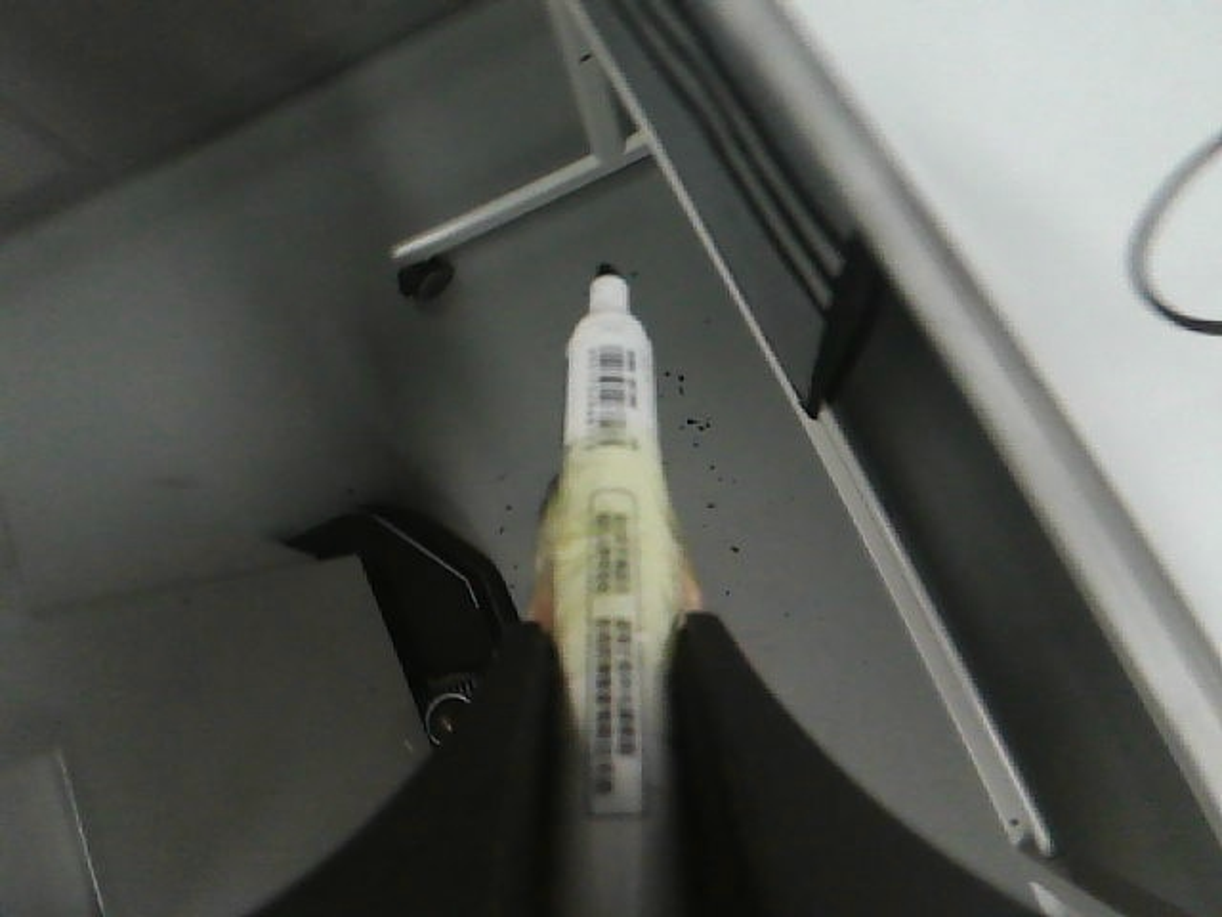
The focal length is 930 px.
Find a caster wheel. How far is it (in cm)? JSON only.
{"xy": [422, 281], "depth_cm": 115.1}
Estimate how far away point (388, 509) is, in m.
1.014
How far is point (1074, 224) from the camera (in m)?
0.215
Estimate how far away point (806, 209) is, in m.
0.420
